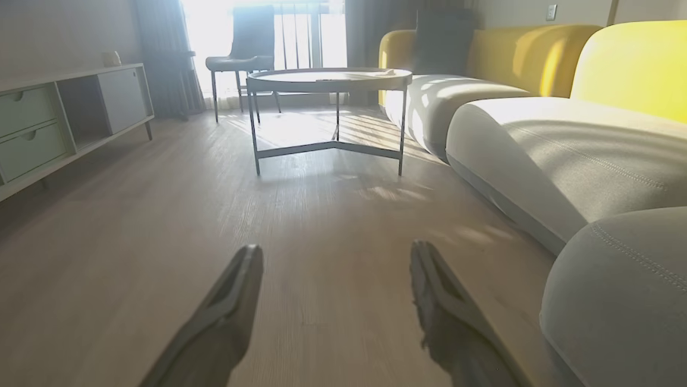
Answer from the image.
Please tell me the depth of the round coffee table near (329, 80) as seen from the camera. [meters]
approx. 1.532 m

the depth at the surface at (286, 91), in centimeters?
approx. 156.9 cm

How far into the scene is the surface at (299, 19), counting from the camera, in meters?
approx. 3.547 m

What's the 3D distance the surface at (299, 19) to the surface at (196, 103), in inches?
approx. 49.4 in

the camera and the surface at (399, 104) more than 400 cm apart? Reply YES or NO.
NO

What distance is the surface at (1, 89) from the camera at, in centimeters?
approx. 124.1 cm

